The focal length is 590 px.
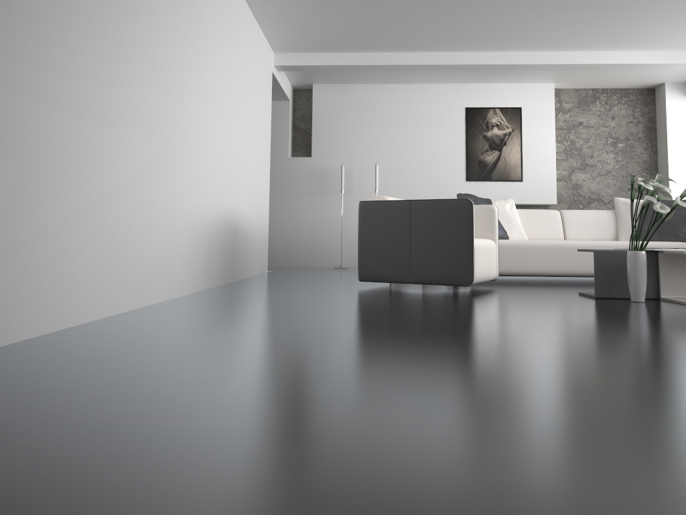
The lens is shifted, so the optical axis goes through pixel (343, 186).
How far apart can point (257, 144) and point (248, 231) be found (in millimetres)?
928

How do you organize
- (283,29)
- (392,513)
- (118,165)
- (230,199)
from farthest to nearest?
(283,29) > (230,199) > (118,165) > (392,513)

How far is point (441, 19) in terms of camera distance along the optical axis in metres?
5.72

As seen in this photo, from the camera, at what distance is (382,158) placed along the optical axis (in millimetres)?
7961

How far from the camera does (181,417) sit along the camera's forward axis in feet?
3.79

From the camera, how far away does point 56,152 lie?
2202mm

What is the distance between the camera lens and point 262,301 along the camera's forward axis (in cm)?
339

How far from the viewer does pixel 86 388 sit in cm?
137

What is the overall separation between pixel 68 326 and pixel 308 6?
12.8 feet

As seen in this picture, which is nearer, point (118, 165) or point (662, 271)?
point (118, 165)

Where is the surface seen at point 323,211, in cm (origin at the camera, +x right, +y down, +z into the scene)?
(-27, 33, 794)

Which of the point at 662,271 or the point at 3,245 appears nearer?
the point at 3,245

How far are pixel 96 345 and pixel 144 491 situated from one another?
1.24 meters

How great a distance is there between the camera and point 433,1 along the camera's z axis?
5280 mm

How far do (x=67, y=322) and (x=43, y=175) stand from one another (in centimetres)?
59

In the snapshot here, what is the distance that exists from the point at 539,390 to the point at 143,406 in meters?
0.90

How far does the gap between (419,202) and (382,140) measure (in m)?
3.76

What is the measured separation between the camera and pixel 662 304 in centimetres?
352

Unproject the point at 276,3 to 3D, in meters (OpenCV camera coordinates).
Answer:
(-0.61, -1.67, 5.38)

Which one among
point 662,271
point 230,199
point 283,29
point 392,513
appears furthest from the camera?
point 283,29

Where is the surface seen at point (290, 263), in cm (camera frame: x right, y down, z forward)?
(-70, 102, 790)

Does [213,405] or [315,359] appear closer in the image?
[213,405]

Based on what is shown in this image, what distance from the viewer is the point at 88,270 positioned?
2.45 meters
